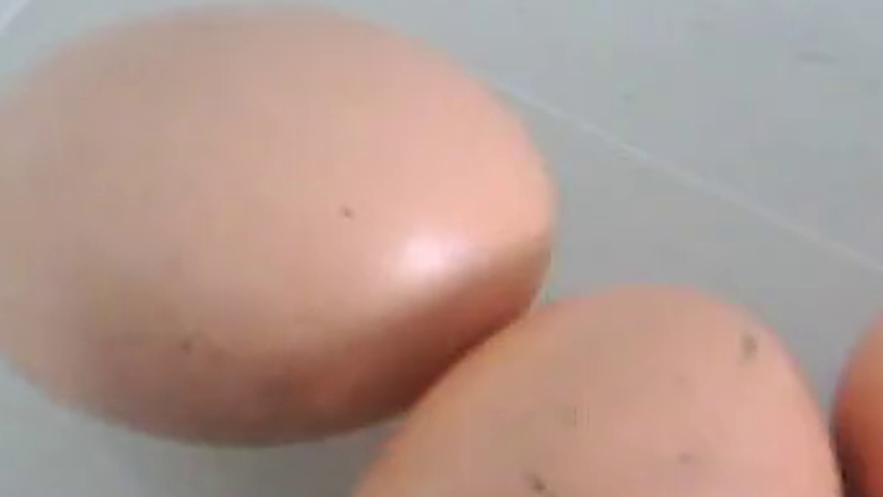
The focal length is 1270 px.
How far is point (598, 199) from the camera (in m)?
0.157
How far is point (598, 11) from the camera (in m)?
0.168
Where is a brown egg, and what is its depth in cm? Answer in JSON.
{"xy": [238, 225], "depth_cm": 10.9}
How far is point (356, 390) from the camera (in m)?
0.115
